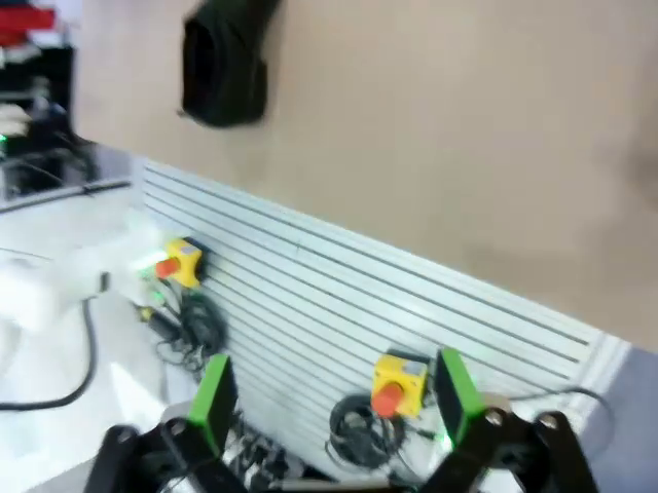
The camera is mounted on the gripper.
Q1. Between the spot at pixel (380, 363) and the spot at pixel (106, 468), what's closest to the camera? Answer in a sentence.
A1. When the spot at pixel (380, 363) and the spot at pixel (106, 468) are compared by distance to the camera, the closer is the spot at pixel (106, 468).

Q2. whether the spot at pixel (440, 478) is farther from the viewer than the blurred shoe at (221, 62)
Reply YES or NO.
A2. NO

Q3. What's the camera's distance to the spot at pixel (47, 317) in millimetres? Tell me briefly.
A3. The spot at pixel (47, 317) sits 534mm from the camera.

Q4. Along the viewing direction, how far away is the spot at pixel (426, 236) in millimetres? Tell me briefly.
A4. The spot at pixel (426, 236) sits 360mm from the camera.

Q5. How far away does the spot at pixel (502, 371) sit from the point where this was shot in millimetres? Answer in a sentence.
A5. From where the picture was taken, the spot at pixel (502, 371) is about 487mm away.

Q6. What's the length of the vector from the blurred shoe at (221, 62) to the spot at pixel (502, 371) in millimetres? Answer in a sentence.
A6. The distance from the blurred shoe at (221, 62) to the spot at pixel (502, 371) is 536mm.

